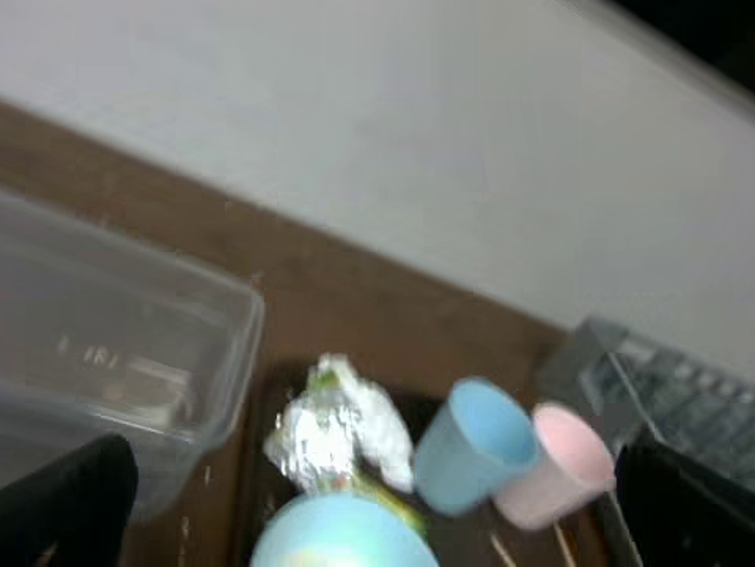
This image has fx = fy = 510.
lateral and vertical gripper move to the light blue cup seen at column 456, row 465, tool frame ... right 5.4 cm, then down 20.3 cm
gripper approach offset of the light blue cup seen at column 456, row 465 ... 19.9 cm
